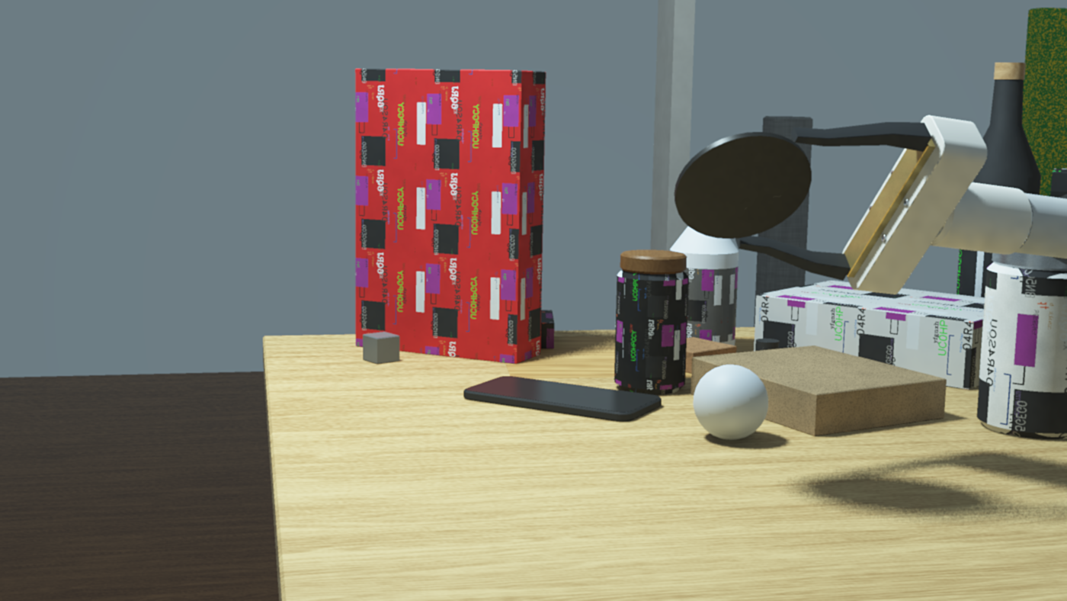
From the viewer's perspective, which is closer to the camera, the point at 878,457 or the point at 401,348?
the point at 878,457

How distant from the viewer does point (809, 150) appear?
2.586m

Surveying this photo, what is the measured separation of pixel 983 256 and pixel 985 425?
0.350 metres

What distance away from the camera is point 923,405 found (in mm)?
1109

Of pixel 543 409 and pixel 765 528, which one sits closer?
pixel 765 528

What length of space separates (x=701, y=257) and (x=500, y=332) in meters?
0.217

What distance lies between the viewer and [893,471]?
960 millimetres

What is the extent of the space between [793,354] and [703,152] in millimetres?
382

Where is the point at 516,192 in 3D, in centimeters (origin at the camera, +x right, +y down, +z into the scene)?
(-1.6, -10.3, 129.0)

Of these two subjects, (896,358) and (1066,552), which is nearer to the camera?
(1066,552)

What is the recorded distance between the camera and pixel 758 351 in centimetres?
122.0

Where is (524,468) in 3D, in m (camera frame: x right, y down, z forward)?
(-0.006, 0.118, 0.950)

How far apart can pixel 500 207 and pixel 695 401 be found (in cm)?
35.0

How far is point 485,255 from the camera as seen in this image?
4.306ft

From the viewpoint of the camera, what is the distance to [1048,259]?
1038mm

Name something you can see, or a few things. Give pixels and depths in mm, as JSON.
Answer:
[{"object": "phone", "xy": [564, 398], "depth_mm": 1135}, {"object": "coaster", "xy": [742, 185], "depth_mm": 906}]

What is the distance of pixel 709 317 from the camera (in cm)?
136.1

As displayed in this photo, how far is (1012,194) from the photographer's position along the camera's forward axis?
0.950 metres
